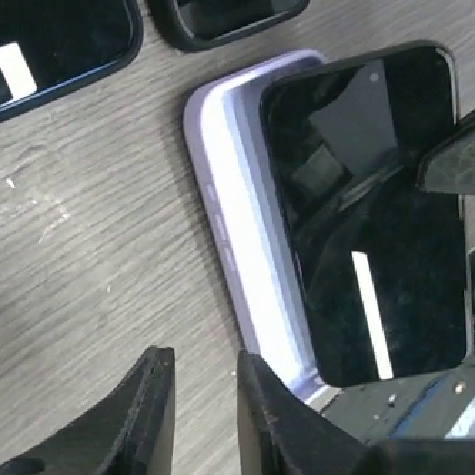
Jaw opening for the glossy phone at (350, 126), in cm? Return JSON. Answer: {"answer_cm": 6.8}
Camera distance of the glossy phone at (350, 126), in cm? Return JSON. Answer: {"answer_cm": 20.7}
